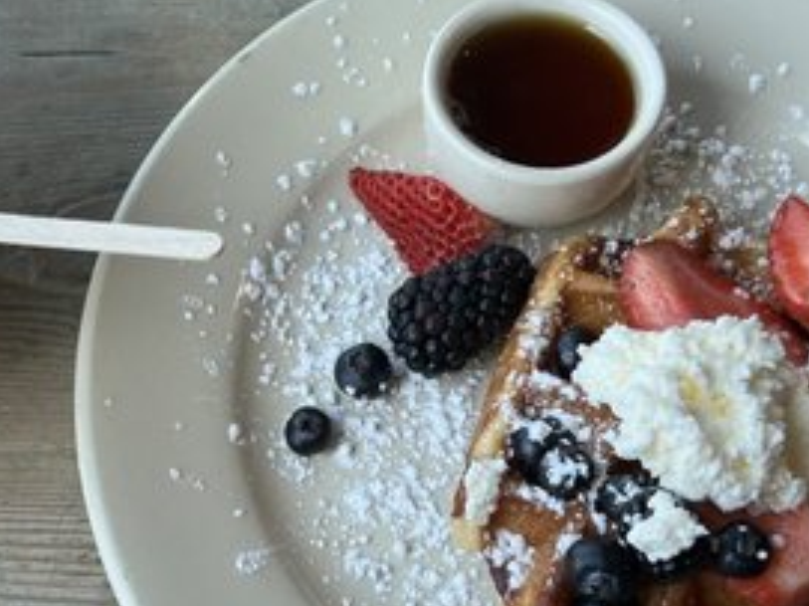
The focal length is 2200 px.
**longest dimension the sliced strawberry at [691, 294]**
4.3 cm.

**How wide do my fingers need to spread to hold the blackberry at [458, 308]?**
2.1 cm.

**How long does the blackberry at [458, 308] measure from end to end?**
3.7 cm.

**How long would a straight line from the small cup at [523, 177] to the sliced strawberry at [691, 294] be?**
5.4 cm.

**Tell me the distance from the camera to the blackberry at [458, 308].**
50.6 cm.

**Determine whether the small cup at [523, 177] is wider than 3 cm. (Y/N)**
Y.

